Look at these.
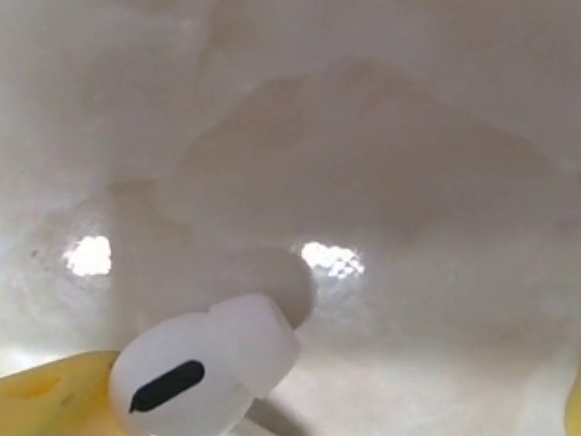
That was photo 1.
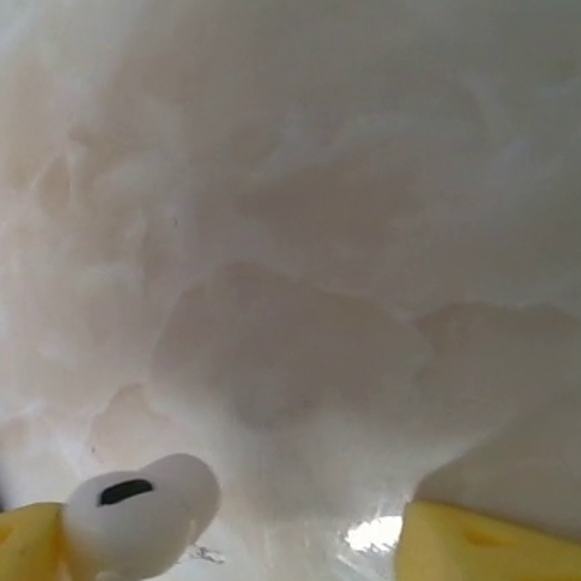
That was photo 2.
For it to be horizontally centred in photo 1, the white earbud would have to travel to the right.
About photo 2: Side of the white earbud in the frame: left.
